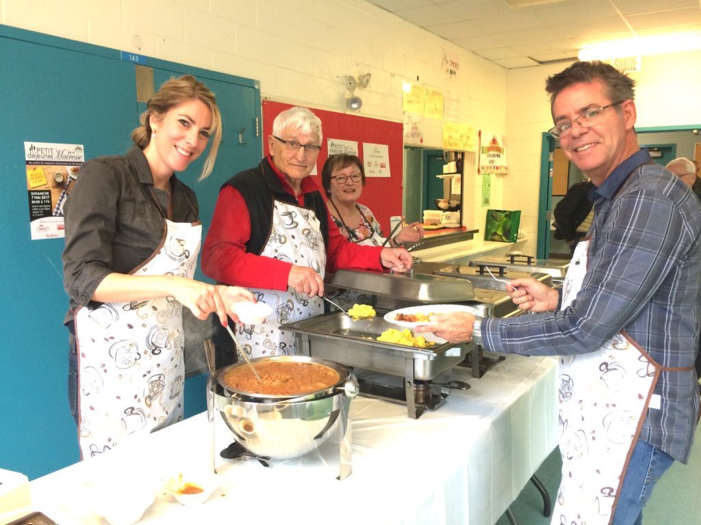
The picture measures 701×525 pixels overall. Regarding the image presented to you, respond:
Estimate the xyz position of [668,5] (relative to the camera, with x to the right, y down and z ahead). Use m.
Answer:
(2.37, -1.91, 4.05)

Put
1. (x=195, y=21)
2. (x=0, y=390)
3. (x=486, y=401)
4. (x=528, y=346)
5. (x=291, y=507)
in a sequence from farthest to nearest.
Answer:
1. (x=195, y=21)
2. (x=0, y=390)
3. (x=486, y=401)
4. (x=528, y=346)
5. (x=291, y=507)

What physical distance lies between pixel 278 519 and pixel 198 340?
2.70 ft

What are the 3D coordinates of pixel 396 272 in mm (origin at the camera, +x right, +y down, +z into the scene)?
(193, 42, 2312)

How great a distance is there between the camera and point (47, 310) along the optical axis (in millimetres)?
2254

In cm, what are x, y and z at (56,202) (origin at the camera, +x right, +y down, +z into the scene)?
(-121, -25, 225)

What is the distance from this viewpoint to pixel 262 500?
1133 millimetres

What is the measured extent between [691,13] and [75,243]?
4808 mm

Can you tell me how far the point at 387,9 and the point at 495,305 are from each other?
3059mm

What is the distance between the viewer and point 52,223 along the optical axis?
7.36ft

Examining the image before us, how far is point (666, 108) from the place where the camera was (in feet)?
18.2

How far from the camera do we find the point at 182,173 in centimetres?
268

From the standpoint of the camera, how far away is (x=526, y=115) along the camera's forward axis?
6.29 m

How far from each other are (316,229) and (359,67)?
2.13 meters

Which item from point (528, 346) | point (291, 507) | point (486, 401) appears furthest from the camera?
point (486, 401)

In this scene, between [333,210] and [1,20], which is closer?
[1,20]

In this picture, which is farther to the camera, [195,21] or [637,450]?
[195,21]

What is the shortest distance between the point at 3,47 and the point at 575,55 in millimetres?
5222

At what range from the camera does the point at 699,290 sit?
1.31 m

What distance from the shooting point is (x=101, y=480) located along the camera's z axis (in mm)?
1186

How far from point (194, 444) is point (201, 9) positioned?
2.23 meters

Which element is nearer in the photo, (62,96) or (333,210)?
(62,96)

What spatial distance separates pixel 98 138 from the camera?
2.37 m
